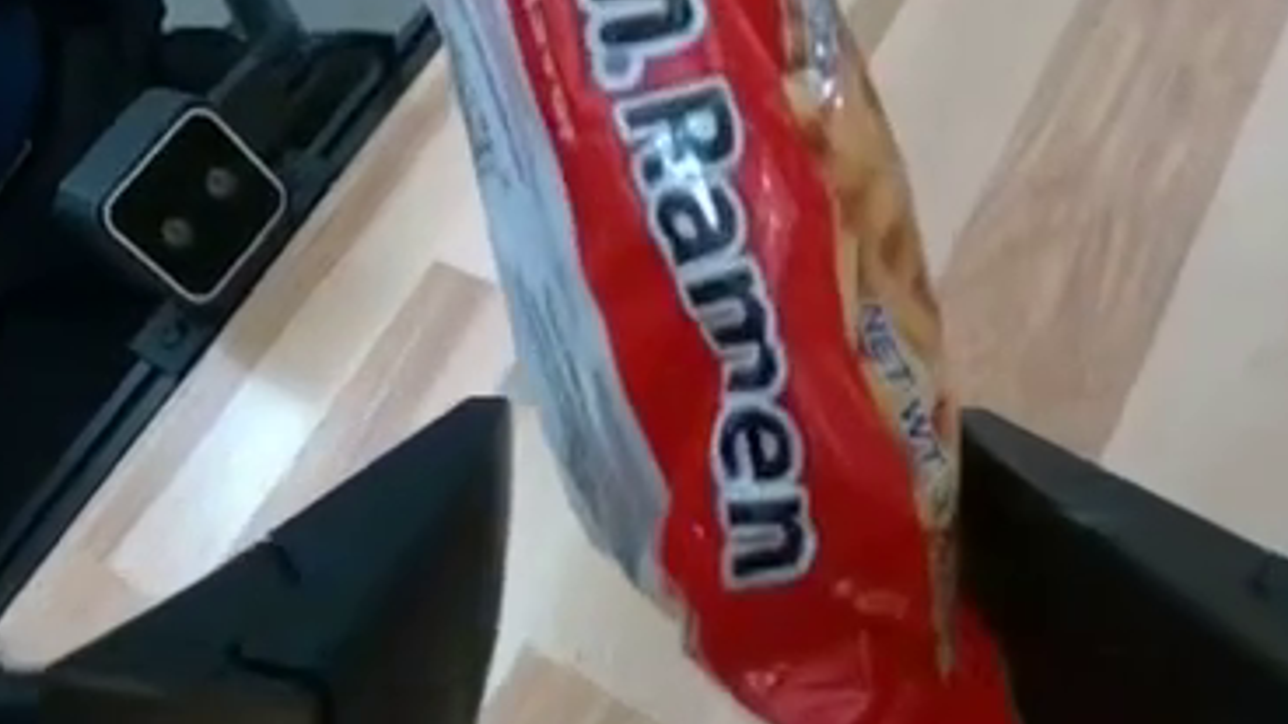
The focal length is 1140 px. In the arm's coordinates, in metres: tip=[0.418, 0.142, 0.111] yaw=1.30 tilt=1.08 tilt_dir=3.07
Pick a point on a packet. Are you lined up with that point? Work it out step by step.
Packet: pixel (691, 222)
Going straight down, the gripper lands at: (729, 450)
Error right in the image ≈ 0.008 m (measured parallel to the ground, though from here the point appears left of the landing spot)
Error up in the image ≈ -0.005 m (measured parallel to the ground, though from here the point appears above the landing spot)
Image right, in the arm's axes = (cos(yaw), sin(yaw)) = (cos(1.30), sin(1.30)) = (0.267, 0.964)
Image up, in the arm's axes = (-sin(yaw), cos(yaw)) = (-0.964, 0.267)
Move = error right × image right + error up × image up = 0.008 × (0.267, 0.964) + (-0.005) × (-0.964, 0.267) = (0.007, 0.006) m
Goal = tip + move = (0.418, 0.142) + (0.007, 0.006) = (0.425, 0.148) m
Distance to move = √(0.007² + 0.006²) = 0.009 m
Lined up (within 0.02 m)? 0.009 < 0.02, so yes
